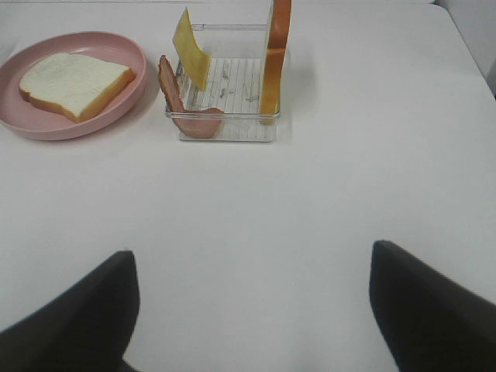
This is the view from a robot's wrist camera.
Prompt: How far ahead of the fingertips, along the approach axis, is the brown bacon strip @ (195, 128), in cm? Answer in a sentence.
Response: In the pointing direction, the distance still to close between the jaws and the brown bacon strip @ (195, 128) is 34.8 centimeters.

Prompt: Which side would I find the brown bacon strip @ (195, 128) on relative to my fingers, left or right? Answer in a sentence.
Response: Compared with the jaws, the brown bacon strip @ (195, 128) is off to the left.

